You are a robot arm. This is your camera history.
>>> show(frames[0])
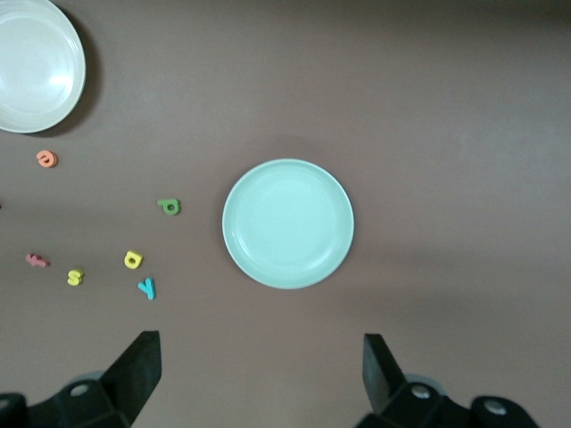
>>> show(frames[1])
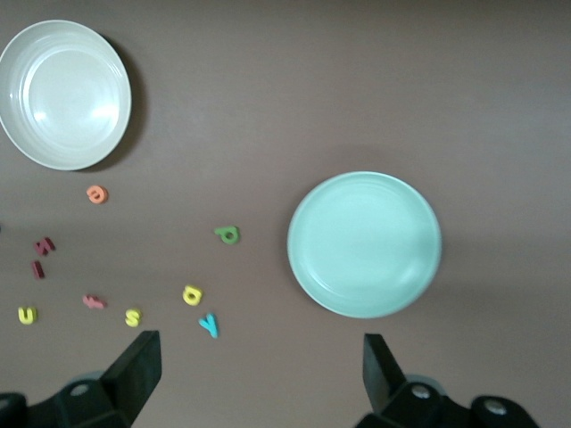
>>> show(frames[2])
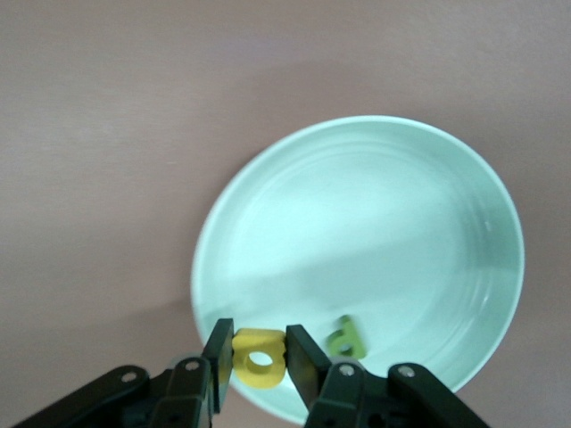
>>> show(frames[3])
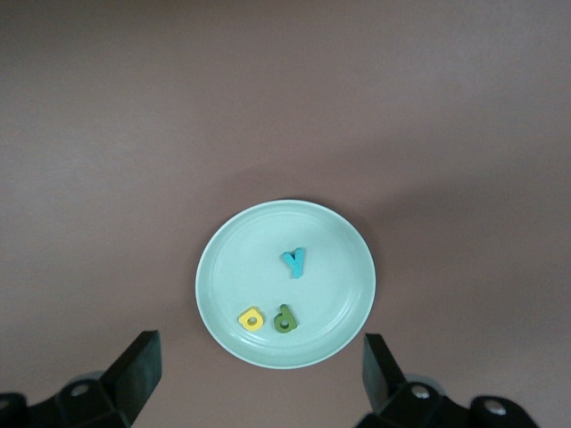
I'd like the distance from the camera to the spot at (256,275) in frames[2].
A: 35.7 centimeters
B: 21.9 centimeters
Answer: B
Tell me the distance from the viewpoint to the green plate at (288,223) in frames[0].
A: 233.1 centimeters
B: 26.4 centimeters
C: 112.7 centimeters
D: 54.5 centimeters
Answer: D
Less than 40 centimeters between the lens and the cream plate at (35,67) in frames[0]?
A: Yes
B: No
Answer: B
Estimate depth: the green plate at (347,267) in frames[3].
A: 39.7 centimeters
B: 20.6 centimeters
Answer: A
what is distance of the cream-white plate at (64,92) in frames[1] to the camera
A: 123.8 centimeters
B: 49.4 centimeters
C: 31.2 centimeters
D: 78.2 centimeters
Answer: B
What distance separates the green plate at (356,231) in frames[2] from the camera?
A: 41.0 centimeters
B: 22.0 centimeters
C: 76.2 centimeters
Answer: B
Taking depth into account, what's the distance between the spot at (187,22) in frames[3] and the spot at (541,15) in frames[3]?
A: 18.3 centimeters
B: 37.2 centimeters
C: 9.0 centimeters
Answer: B
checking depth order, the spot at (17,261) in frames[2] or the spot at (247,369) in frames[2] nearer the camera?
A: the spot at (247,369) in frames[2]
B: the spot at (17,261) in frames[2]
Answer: A
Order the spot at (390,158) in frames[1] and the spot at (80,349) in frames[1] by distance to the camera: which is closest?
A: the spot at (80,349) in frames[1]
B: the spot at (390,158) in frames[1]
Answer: B
